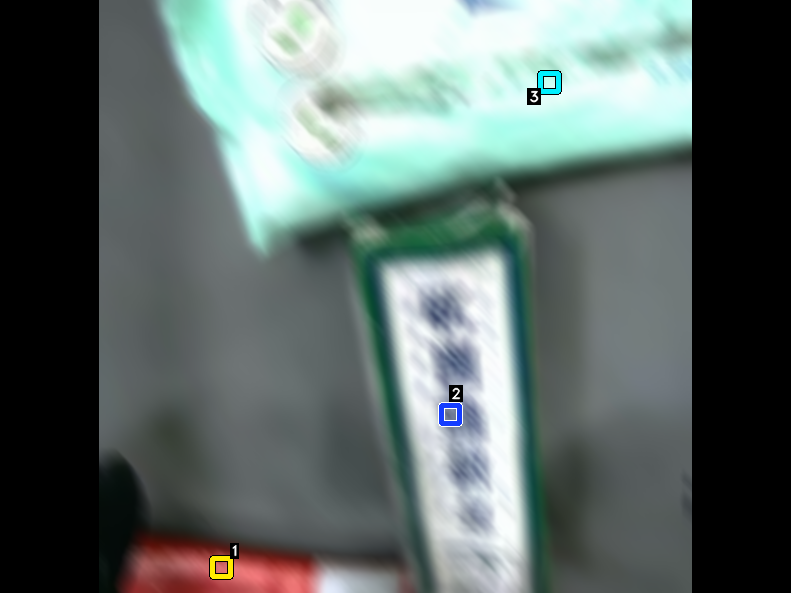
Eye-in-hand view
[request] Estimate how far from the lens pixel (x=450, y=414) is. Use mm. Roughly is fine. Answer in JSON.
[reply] {"result_mm": 105}
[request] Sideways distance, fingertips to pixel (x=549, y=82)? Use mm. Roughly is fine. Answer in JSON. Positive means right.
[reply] {"right_mm": 23}
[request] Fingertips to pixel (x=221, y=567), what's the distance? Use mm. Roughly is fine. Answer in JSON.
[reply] {"result_mm": 90}
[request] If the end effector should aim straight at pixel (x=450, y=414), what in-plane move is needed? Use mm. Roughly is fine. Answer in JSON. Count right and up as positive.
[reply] {"right_mm": 7, "up_mm": 5}
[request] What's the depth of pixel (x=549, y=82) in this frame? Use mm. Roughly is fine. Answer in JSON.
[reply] {"result_mm": 91}
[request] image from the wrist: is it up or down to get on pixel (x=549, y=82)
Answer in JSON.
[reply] {"result": "up"}
